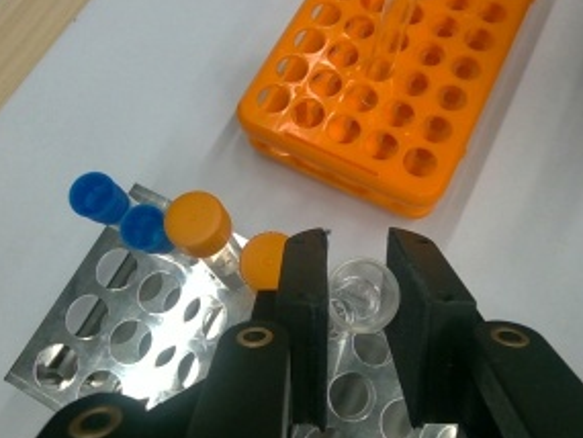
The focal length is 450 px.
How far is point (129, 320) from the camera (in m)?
0.19
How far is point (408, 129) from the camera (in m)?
0.24
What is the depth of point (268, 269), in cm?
12.4
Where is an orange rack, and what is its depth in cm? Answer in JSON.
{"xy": [361, 103], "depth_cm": 25.5}
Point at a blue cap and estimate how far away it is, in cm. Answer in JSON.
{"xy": [97, 197], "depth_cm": 15.6}
